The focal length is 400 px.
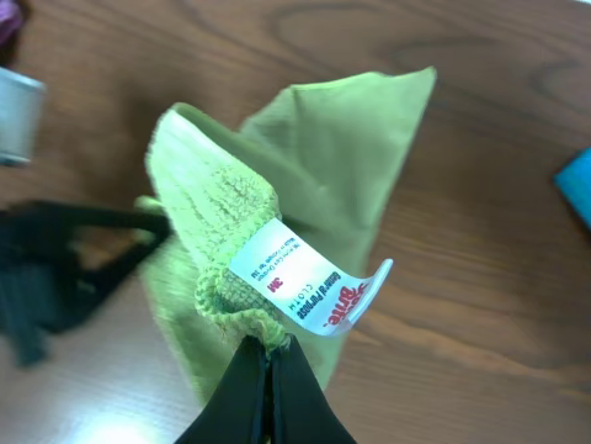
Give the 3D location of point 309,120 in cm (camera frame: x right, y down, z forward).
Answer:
(1.1, -7.9, 31.1)

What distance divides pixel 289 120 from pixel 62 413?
276 millimetres

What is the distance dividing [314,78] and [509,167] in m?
0.181

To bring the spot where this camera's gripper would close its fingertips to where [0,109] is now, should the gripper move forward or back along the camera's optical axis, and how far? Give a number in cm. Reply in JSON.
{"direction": "forward", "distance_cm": 7.6}

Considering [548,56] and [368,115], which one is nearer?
[368,115]

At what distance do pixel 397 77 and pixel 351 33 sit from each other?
0.191 ft

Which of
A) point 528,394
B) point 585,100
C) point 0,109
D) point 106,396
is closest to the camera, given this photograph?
point 0,109

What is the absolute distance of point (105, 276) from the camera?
0.212 meters

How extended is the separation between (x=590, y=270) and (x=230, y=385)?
1.211 ft

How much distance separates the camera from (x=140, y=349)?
0.292 m

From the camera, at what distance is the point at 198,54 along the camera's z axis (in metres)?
0.337

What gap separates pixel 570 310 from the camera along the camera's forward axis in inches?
13.07

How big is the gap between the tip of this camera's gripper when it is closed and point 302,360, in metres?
0.019

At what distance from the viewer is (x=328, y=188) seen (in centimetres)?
30.9

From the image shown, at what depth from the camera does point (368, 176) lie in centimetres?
31.5

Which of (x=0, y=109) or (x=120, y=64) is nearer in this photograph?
(x=0, y=109)

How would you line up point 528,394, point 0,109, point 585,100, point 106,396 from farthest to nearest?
point 585,100 > point 528,394 > point 106,396 > point 0,109

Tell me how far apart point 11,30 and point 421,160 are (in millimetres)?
362

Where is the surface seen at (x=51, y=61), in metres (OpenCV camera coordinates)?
(-0.207, -0.136, 0.322)

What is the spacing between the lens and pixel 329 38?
1.158 ft

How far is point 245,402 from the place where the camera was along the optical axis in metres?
0.063

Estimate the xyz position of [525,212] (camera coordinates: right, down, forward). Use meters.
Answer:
(0.189, -0.008, 0.342)

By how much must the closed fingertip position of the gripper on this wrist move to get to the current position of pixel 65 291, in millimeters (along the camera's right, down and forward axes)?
(-104, -1, 90)

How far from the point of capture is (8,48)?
0.319m

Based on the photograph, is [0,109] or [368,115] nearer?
[0,109]

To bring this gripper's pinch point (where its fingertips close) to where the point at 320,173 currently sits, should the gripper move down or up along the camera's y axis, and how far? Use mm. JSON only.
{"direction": "up", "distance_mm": 72}
